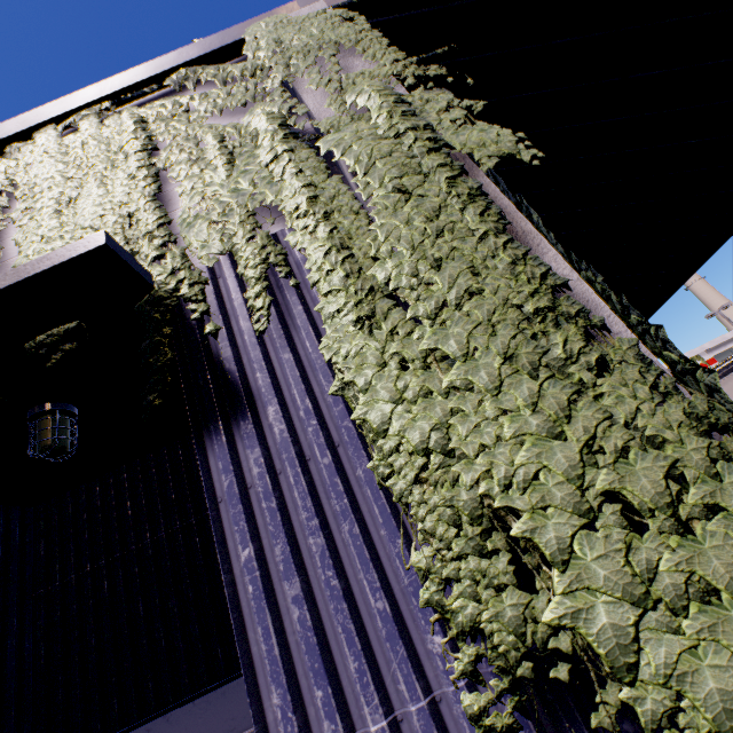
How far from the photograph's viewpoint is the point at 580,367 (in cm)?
155

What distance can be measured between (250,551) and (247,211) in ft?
7.30

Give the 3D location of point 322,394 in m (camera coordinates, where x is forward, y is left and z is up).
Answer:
(2.01, 0.24, -0.15)

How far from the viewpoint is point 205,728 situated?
10.6ft

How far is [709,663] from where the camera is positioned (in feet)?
3.35

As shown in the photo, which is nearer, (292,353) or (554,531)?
(554,531)

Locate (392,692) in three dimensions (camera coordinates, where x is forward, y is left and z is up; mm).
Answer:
(1435, -101, -1275)

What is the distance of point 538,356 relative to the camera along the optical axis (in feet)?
5.26

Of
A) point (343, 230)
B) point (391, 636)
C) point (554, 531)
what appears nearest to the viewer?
point (554, 531)

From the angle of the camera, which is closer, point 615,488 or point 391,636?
point 615,488

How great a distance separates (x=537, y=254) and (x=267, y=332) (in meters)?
1.59

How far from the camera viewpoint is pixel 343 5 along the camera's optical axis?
3.38 metres

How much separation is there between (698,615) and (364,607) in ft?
3.73

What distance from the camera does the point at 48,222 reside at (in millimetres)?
2881

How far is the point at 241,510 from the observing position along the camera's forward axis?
182 cm

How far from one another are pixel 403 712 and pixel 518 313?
170cm

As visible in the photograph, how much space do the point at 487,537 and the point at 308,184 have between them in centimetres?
240

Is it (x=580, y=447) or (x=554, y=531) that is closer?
(x=554, y=531)

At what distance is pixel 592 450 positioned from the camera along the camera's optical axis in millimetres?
1356

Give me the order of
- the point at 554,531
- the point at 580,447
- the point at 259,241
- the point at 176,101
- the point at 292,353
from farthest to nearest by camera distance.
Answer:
the point at 176,101, the point at 259,241, the point at 292,353, the point at 580,447, the point at 554,531

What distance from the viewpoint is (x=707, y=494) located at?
1.23 meters

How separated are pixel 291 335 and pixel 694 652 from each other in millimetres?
2068

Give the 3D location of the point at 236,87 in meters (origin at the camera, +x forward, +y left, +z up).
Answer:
(3.35, 1.19, 2.55)
